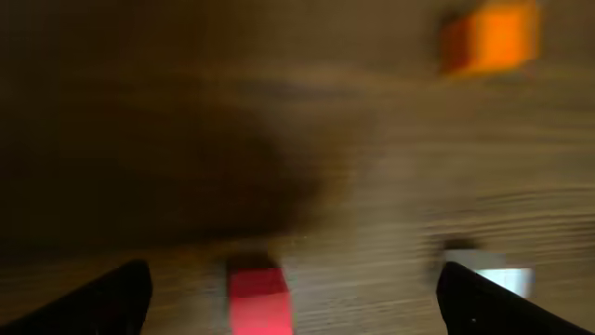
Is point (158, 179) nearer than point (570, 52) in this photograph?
Yes

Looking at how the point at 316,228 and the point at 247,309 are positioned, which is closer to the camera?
the point at 247,309

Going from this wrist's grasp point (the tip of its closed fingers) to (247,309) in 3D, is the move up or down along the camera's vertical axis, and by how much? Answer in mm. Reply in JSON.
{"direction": "down", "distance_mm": 22}

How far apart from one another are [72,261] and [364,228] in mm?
146

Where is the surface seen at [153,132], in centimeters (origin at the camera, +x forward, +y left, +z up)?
(14.5, 6.6, 1.7)

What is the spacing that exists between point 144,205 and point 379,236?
0.402 ft

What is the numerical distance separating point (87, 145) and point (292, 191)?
0.328 feet

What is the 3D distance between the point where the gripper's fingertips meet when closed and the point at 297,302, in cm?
7.2

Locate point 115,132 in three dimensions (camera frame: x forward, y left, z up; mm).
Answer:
(142, 83, 17)

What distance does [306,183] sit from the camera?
157 mm

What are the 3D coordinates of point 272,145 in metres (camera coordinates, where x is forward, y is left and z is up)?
(0.154, 0.009, 0.012)

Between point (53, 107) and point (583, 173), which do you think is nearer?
point (53, 107)

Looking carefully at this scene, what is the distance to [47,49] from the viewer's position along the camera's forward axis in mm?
136

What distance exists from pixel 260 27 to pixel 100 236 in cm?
12.8

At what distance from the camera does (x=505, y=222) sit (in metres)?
0.18

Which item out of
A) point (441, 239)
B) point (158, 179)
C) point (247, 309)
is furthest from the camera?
point (441, 239)

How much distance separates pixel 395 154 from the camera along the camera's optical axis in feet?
0.55

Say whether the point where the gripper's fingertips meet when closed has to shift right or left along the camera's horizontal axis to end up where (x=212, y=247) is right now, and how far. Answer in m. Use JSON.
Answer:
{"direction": "left", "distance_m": 0.040}

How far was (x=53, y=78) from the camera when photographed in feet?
0.45

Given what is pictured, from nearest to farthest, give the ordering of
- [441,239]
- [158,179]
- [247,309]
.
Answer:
[247,309], [158,179], [441,239]

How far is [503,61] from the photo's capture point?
14.1 centimetres

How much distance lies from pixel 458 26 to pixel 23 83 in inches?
8.18

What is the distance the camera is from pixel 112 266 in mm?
145

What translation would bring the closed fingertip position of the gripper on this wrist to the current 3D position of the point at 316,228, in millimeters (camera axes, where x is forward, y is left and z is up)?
(62, -13, 4)

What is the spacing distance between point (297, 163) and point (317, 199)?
0.071 ft

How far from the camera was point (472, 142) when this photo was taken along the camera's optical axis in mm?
169

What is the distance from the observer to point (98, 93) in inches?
5.51
